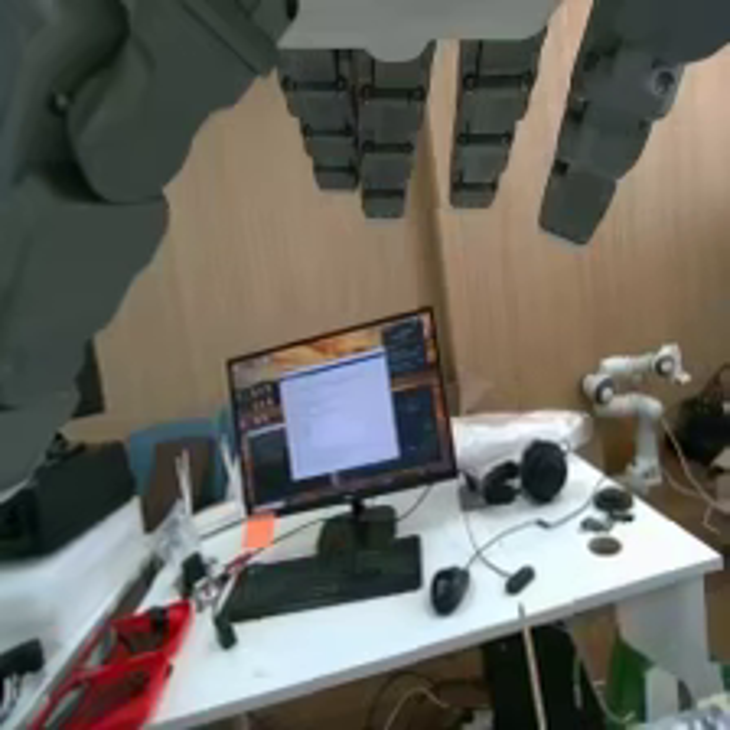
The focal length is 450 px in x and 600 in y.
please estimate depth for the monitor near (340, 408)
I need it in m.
1.10 meters.
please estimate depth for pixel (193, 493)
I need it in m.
2.28 meters.
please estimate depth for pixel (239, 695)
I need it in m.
0.74 meters.
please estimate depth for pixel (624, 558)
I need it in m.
0.82 meters.
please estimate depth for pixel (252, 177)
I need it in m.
2.65 meters.
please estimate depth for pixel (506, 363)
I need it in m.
2.63 meters.
